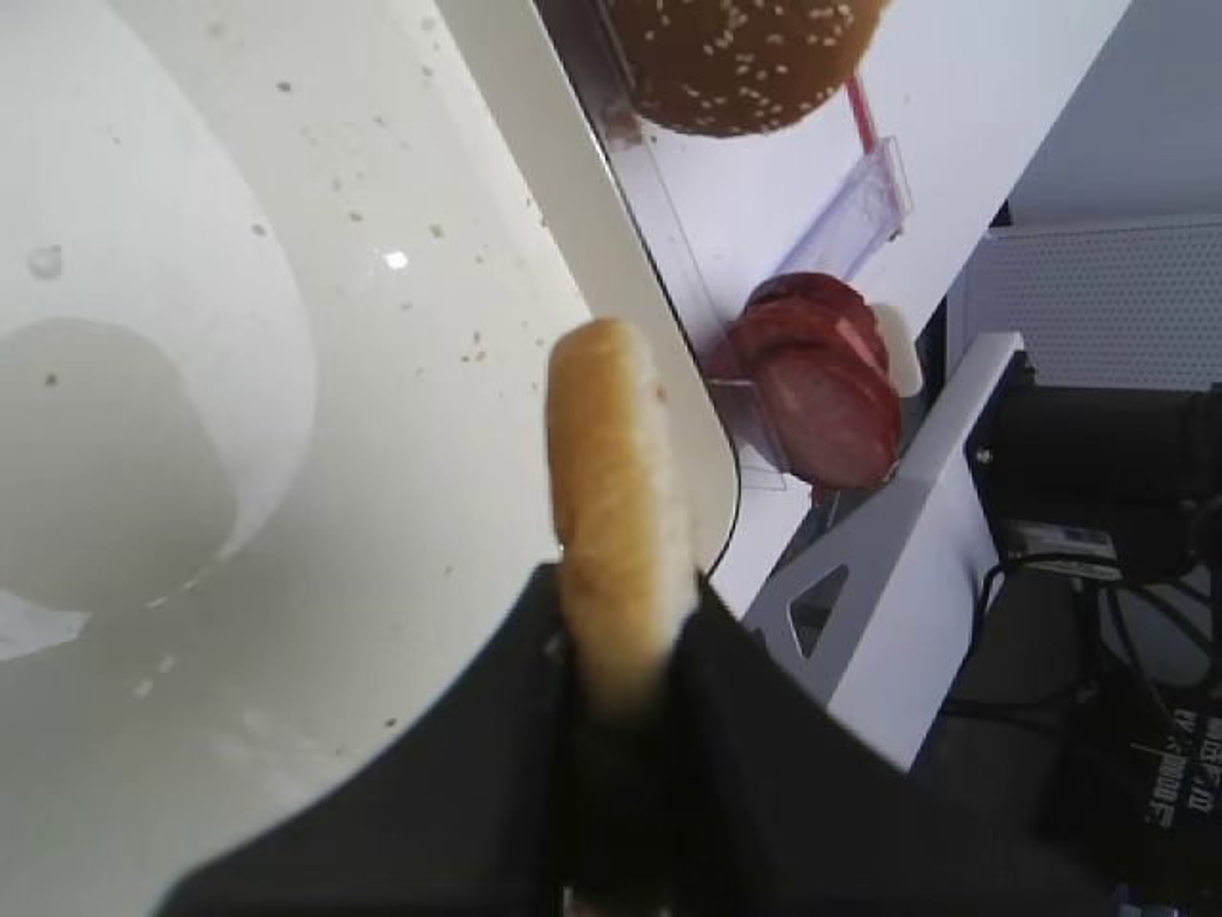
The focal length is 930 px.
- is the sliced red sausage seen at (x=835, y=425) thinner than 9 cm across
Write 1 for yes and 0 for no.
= 1
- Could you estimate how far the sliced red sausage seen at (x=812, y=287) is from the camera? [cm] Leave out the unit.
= 30.9
